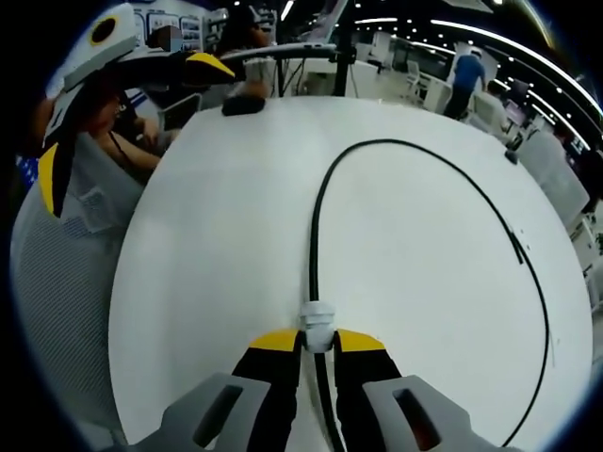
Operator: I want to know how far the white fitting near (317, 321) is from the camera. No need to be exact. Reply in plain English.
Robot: It's 108 mm away.
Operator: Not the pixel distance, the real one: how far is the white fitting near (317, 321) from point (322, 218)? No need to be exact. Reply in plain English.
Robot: Close to 111 mm.
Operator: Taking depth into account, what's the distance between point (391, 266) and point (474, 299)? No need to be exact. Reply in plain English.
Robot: Straight line: 108 mm.
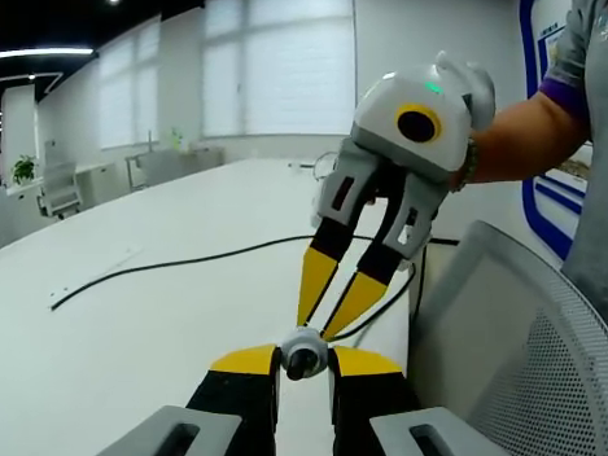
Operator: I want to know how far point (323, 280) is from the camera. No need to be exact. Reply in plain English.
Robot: It's 166 mm away.
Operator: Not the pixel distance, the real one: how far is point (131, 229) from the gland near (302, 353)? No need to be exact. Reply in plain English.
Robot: Close to 787 mm.
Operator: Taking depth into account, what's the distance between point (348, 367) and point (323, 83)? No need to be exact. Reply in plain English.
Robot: Straight line: 2612 mm.
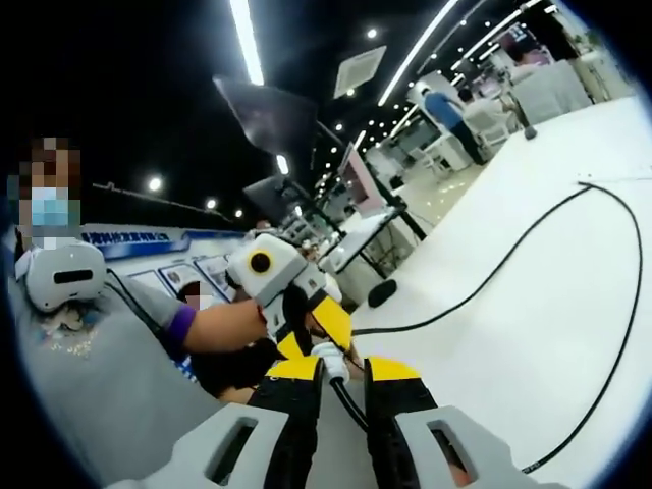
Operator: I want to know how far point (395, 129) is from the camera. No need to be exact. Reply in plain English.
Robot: It's 5024 mm away.
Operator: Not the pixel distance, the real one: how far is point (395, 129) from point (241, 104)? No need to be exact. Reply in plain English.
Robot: Close to 5685 mm.
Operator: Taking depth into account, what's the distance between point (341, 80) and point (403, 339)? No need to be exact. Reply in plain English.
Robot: Straight line: 3309 mm.
